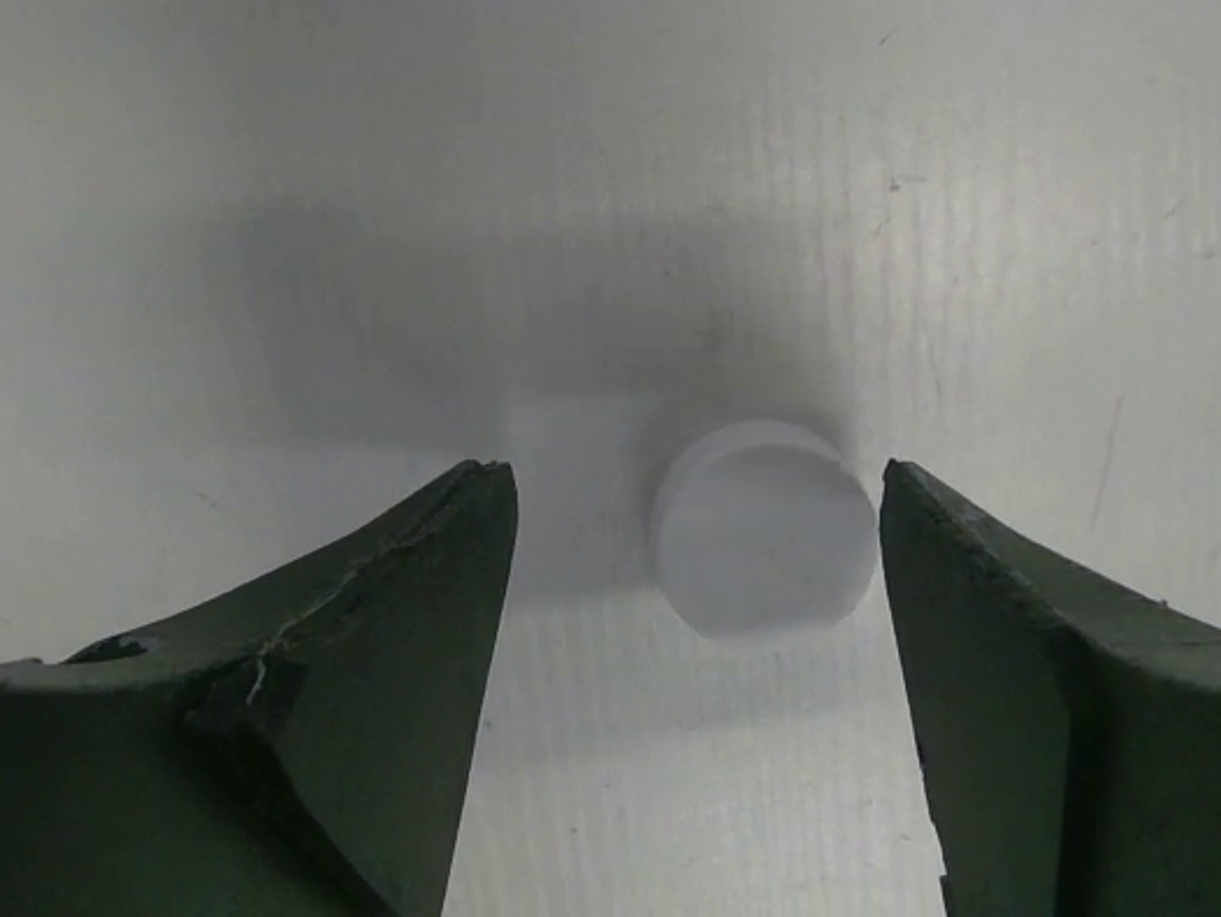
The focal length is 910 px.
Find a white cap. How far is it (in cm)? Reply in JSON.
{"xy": [762, 521], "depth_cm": 15.5}
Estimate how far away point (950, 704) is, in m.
0.106
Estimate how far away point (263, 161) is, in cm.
14.5
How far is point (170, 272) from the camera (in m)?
0.147
